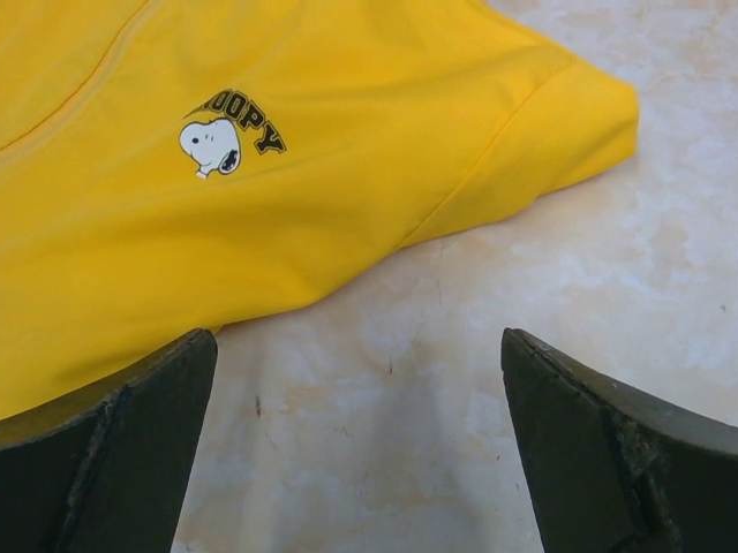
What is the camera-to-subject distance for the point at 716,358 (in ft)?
0.643

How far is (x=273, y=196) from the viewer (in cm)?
20.1

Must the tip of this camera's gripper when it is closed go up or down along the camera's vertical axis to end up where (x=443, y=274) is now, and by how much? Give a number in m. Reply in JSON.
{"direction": "up", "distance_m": 0.020}

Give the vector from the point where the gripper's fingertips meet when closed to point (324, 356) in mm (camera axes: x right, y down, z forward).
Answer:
(-15, 15, 62)

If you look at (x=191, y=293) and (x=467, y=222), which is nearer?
(x=191, y=293)

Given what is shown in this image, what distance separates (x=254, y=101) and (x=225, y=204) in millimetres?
45

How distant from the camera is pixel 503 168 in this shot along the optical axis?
20.2 centimetres

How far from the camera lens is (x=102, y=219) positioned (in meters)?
0.207

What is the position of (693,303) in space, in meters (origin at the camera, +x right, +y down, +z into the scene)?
(0.134, 0.011, 0.208)

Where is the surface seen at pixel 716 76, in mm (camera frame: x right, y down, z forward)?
(187, -108, 270)

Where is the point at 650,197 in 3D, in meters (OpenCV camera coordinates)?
(0.132, -0.037, 0.235)

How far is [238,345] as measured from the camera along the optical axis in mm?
216

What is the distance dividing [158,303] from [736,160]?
0.895 feet

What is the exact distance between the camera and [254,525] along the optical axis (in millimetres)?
180

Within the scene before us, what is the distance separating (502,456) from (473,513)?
0.075ft

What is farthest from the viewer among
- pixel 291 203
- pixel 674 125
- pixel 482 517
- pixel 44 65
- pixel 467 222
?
pixel 44 65

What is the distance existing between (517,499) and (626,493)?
10.9cm

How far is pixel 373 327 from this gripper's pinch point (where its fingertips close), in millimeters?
66

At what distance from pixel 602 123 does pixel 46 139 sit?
0.261 metres

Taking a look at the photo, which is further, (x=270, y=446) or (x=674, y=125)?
(x=674, y=125)

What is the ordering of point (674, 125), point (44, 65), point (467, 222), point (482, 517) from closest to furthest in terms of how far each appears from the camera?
point (482, 517)
point (467, 222)
point (674, 125)
point (44, 65)

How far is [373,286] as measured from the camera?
225 millimetres

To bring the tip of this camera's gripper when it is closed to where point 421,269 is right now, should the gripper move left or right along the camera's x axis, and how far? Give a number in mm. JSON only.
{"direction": "right", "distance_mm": 28}

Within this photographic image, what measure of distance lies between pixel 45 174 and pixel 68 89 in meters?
0.062

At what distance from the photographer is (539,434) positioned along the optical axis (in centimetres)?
11.7

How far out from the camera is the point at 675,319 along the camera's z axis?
0.673ft
